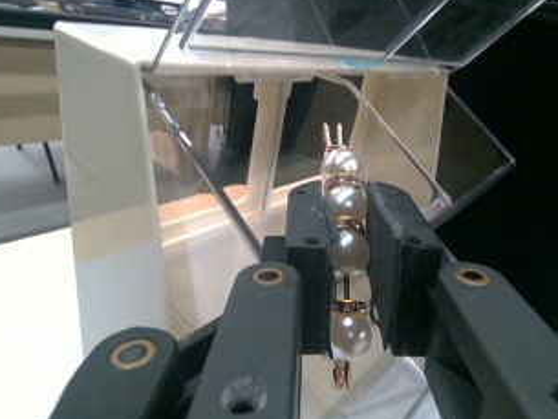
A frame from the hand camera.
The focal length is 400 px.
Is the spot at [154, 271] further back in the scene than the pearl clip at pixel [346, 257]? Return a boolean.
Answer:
True
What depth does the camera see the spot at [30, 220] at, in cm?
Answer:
153.6 centimeters
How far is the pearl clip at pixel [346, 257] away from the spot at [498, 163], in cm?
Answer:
24.6 centimeters
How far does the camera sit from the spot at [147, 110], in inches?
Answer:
5.7 inches
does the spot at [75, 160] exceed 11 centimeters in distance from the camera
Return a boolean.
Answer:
True
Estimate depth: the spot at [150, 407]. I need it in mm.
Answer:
50 millimeters
